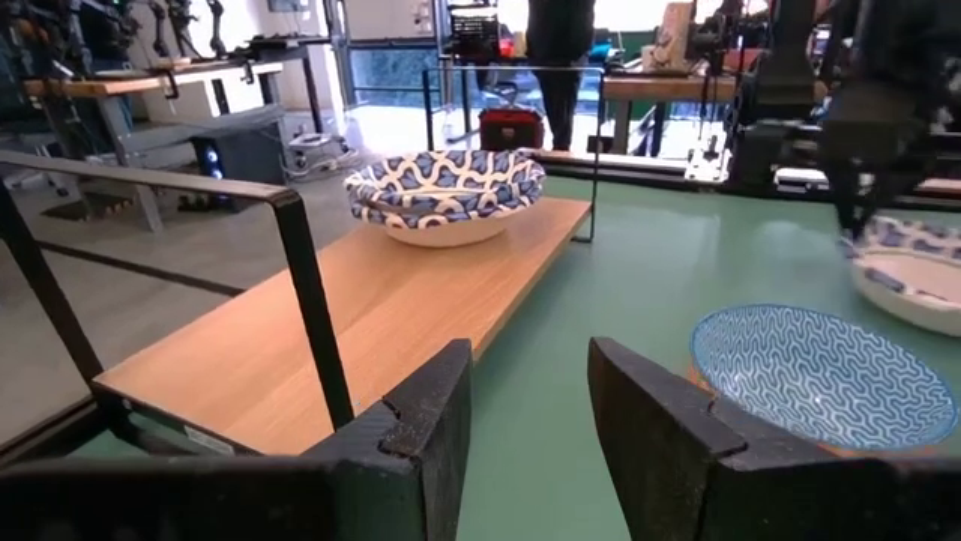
Query: How far laterally do the gripper fingers have to travel to be aligned with the small label seen at (204, 441)?
Result: Left: 0.161 meters
Query: How far laterally do the gripper fingers have to travel to be aligned with the bowl seen at (816, 374)?
Result: Right: 0.192 meters
Query: How deep is the small label seen at (204, 441) relative to the fingertips, in the gripper's pointing direction?
Result: Approx. 0.116 meters
Query: depth of the bowl seen at (816, 374)
Result: Approx. 0.295 meters
